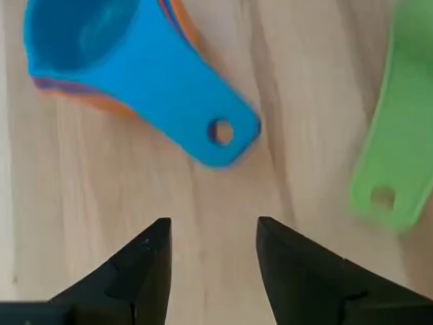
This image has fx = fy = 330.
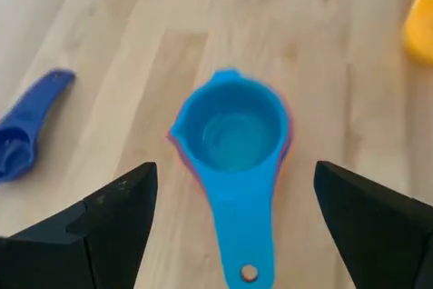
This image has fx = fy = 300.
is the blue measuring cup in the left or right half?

left

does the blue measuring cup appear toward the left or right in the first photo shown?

left

